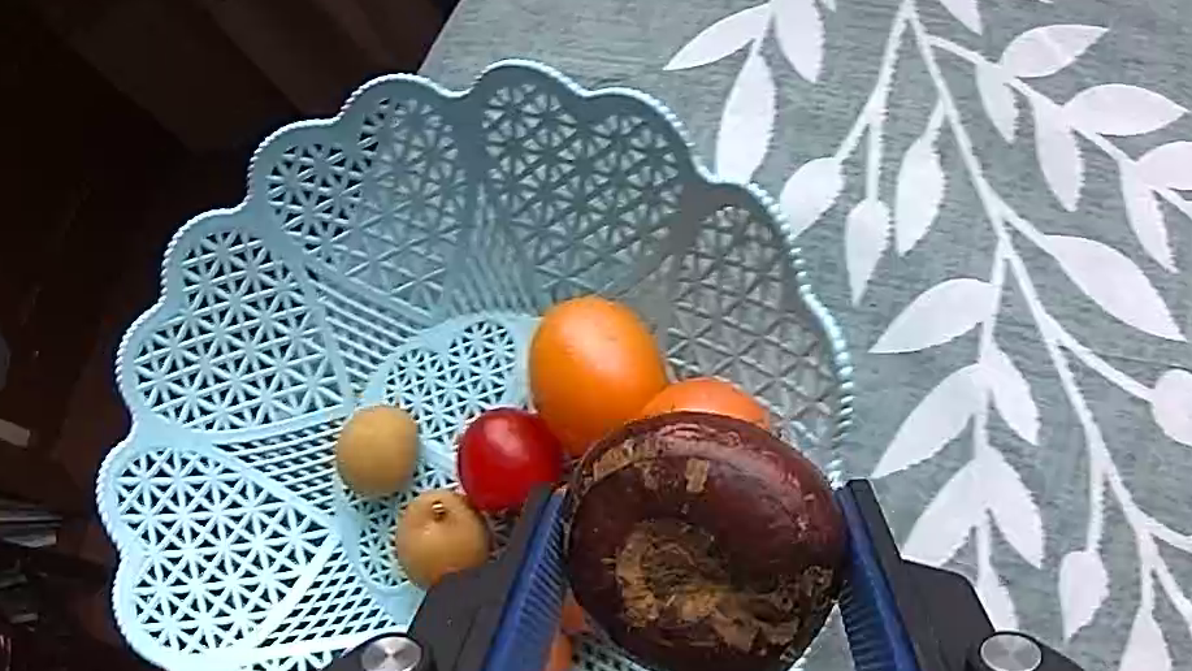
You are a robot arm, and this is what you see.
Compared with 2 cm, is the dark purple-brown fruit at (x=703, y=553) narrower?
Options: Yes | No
No

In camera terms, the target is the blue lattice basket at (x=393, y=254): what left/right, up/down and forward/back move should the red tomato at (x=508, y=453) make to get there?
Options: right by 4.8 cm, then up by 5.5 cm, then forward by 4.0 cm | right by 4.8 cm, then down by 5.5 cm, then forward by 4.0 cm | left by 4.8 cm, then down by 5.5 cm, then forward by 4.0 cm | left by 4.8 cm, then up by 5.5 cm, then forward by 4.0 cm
left by 4.8 cm, then up by 5.5 cm, then forward by 4.0 cm

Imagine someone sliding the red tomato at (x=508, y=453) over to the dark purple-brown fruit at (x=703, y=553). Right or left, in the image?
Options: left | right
right

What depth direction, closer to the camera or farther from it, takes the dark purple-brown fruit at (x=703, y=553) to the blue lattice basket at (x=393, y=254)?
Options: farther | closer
farther

